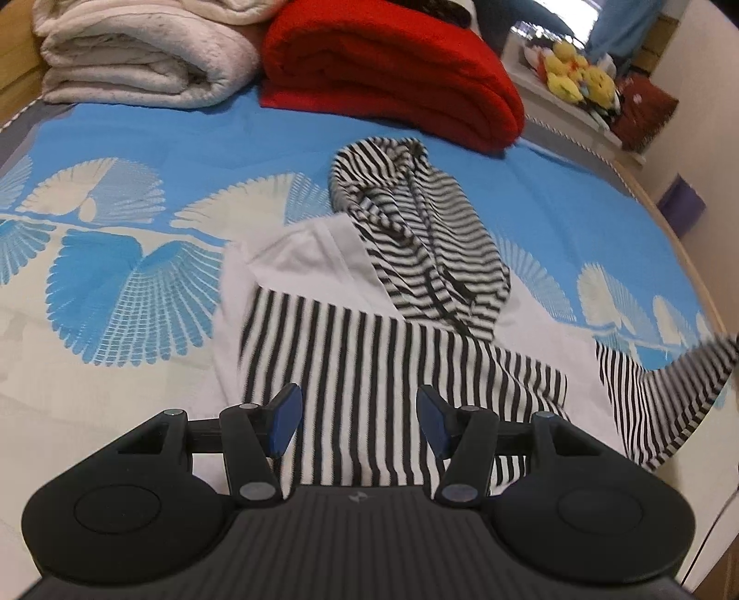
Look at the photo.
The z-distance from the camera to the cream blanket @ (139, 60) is 43.0 cm.
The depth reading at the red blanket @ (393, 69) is 52.1 cm.
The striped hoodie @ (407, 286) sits 38.1 cm from the camera.
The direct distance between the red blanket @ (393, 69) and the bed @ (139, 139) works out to 46.7 cm.
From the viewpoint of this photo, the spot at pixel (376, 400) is 30.7 cm away.
